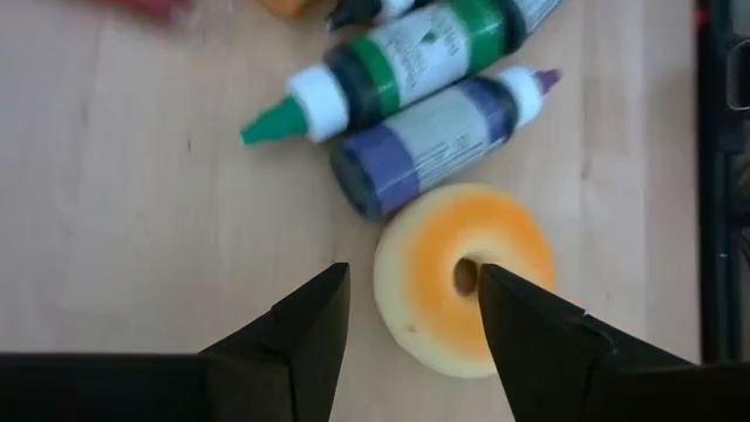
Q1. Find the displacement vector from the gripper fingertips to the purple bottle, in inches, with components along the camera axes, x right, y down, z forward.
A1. -0.1, -1.7, 1.9

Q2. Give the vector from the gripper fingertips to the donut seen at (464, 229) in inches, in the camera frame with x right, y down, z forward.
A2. 1.0, -0.5, 2.1

